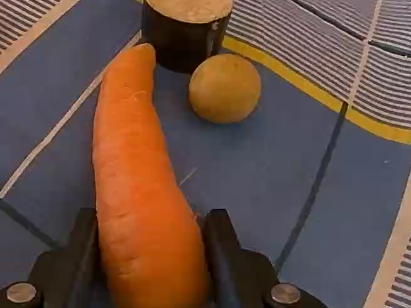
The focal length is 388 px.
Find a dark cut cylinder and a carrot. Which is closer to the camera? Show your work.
Dark cut cylinder: pixel (189, 21), depth ≈ 13.8 cm
Carrot: pixel (145, 175), depth ≈ 11.4 cm
Depths: 11.4 < 13.8
Answer: carrot
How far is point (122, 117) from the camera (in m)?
0.127
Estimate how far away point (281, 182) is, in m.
0.137
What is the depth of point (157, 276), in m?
0.095
